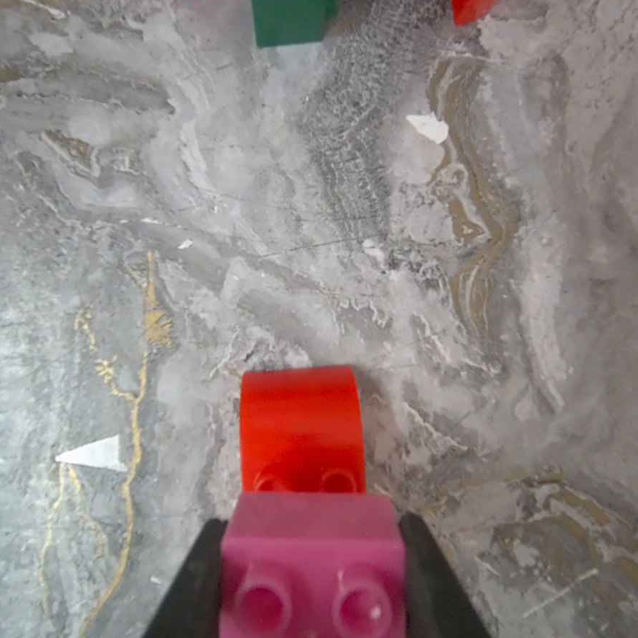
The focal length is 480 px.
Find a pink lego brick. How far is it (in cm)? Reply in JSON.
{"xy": [312, 614], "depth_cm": 7.4}
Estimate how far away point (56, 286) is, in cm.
13.9
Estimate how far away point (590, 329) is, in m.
0.147
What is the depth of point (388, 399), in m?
0.144
